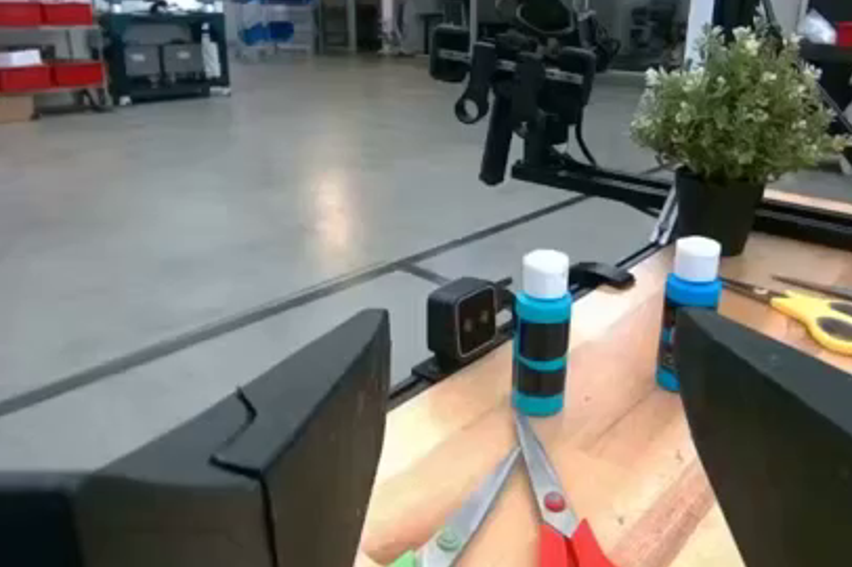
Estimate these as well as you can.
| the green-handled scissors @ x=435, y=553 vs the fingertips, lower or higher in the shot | Lower. |
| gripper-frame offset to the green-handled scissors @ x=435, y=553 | 2cm to the left, 19cm down, 13cm forward. |
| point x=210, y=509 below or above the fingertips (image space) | Below. |
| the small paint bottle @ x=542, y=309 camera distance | 40cm. |
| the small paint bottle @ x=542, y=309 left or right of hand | Right. |
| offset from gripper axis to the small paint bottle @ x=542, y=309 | 3cm to the right, 14cm down. |
